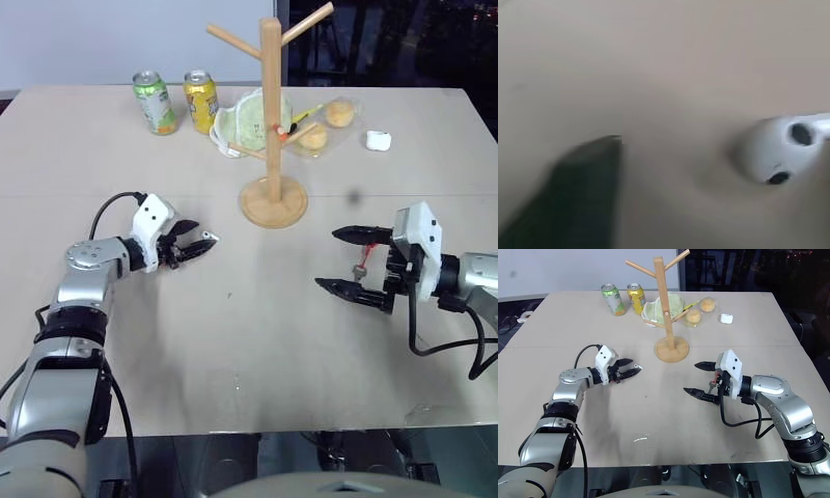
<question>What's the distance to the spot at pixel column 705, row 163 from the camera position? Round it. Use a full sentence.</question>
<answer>From the lens, the spot at pixel column 705, row 163 is about 10 centimeters away.</answer>
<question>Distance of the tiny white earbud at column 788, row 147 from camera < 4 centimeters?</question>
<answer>Nope</answer>
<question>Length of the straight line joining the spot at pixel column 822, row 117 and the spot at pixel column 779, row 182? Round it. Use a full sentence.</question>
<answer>The estimated distance from the spot at pixel column 779, row 182 to the spot at pixel column 822, row 117 is 2 centimeters.</answer>
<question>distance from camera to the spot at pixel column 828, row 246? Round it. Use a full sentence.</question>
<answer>From the viewpoint of this photo, the spot at pixel column 828, row 246 is 9 centimeters away.</answer>
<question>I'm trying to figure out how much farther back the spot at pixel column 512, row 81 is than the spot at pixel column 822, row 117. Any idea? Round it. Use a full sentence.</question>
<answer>In this image, the spot at pixel column 512, row 81 is behind the spot at pixel column 822, row 117 by roughly 3 centimeters.</answer>
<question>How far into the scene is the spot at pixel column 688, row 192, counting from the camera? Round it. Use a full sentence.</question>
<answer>The spot at pixel column 688, row 192 has a depth from the camera of 10 centimeters.</answer>
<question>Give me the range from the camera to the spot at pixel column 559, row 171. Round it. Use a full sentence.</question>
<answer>The range from the camera to the spot at pixel column 559, row 171 is 9 centimeters.</answer>
